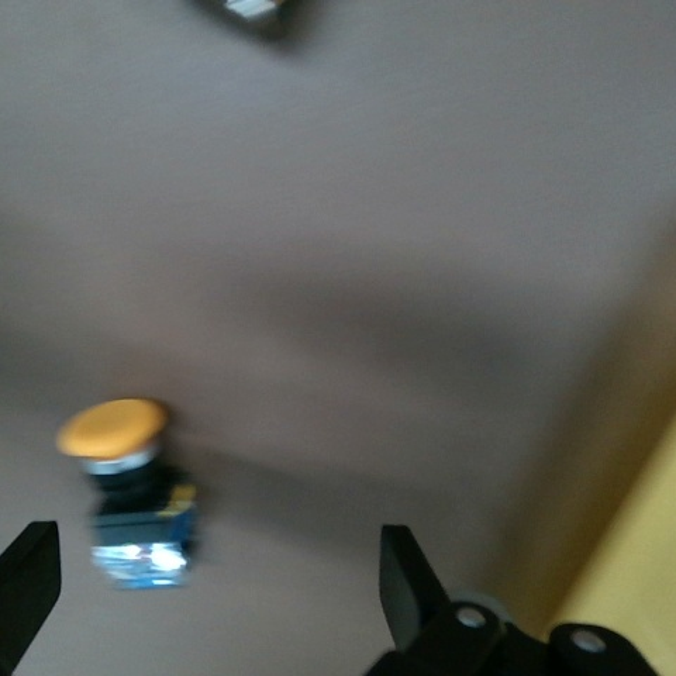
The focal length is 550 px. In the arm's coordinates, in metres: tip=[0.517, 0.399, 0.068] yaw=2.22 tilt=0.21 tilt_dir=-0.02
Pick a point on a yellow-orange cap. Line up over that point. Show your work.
Yellow-orange cap: pixel (110, 430)
Where the gripper would land: (258, 431)
Error right in the picture ≈ -0.055 m
Error up in the picture ≈ 0.010 m
Picture right, in the arm's axes = (cos(yaw), sin(yaw)) = (cos(2.22), sin(2.22)) = (-0.605, 0.797)
Picture up, in the arm's axes = (-sin(yaw), cos(yaw)) = (-0.797, -0.605)
Move = error right · picture right + error up · picture up = -0.055 · (-0.605, 0.797) + 0.010 · (-0.797, -0.605) = (0.025, -0.050) m
Goal = tip + move = (0.517, 0.399) + (0.025, -0.050) = (0.542, 0.349) m
Length of the move = √(0.025² + (-0.050)²) = 0.056 m
Lined up before moving (within 0.02 m)? 0.056 ≥ 0.02, so no
